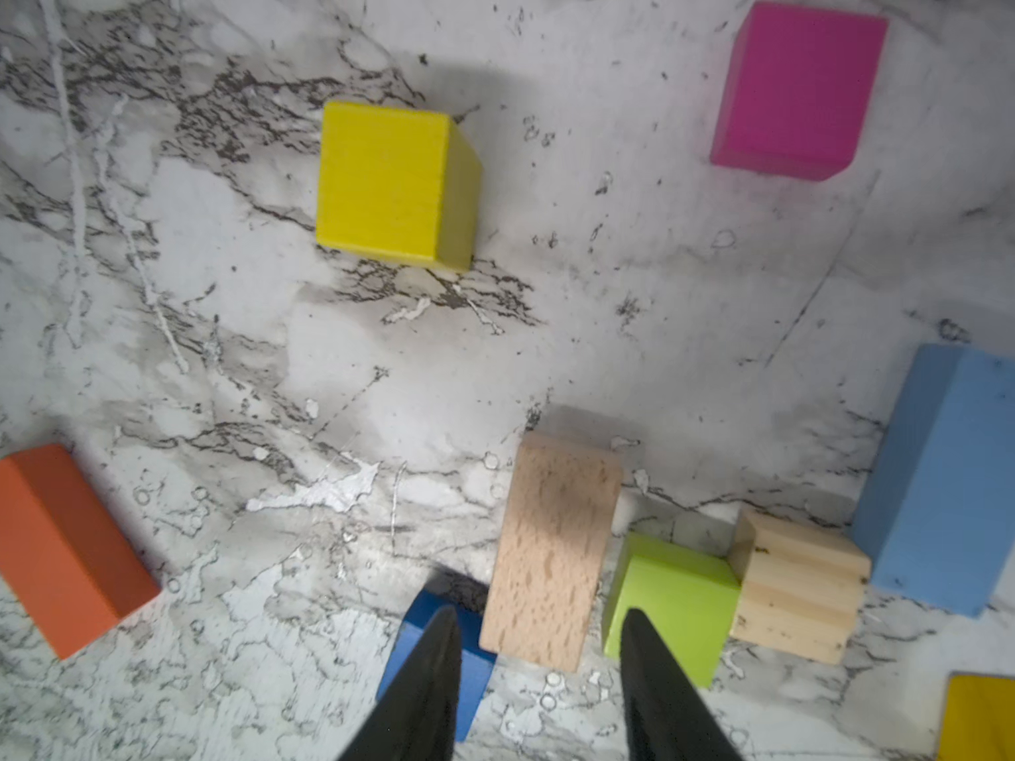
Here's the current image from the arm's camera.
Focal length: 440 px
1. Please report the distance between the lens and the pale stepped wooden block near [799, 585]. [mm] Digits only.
116
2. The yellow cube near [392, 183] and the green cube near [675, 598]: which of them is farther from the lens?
green cube
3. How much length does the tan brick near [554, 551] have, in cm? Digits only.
6.1
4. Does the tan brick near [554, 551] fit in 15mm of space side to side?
No
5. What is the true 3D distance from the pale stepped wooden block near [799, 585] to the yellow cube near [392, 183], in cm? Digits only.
13.8
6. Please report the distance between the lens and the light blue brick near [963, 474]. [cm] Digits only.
10.8
